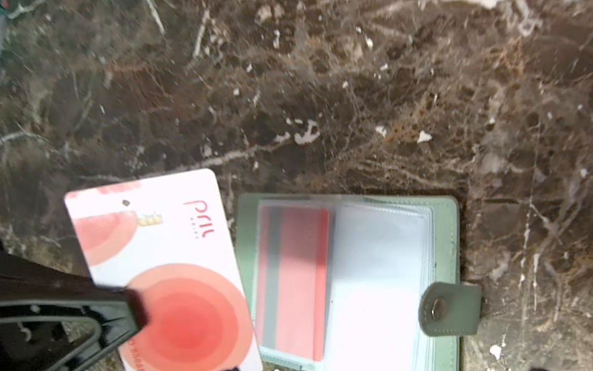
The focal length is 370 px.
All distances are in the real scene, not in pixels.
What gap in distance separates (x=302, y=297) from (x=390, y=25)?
0.551ft

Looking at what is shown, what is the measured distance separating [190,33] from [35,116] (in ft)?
0.926

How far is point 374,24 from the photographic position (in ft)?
0.753

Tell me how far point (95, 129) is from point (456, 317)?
15.83 inches

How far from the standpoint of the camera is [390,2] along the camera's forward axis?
0.731 ft

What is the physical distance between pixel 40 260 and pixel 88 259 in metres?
0.381

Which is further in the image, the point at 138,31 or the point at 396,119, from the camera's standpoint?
the point at 138,31

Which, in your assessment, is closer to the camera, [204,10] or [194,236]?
[194,236]

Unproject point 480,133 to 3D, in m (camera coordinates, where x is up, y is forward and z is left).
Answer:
(0.026, 0.182, -0.099)

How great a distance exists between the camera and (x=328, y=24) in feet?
0.830

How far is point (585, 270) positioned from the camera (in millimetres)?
147

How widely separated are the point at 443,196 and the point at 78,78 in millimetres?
434

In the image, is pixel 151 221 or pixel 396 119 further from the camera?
pixel 396 119

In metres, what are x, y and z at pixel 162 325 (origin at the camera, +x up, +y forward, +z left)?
(-0.053, 0.168, 0.051)

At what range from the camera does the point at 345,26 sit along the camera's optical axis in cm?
24.4

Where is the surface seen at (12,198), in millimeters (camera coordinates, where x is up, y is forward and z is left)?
(-13, 547, 334)

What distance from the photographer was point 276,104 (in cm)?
27.9

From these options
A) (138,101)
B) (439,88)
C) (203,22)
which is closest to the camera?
(439,88)

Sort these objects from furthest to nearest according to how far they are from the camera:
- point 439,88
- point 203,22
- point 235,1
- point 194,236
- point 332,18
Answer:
point 203,22, point 235,1, point 332,18, point 439,88, point 194,236

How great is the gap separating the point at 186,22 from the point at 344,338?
0.927ft

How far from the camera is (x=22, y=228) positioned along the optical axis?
52.3 cm

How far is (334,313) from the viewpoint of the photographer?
22.5cm

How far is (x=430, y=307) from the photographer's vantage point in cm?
14.9
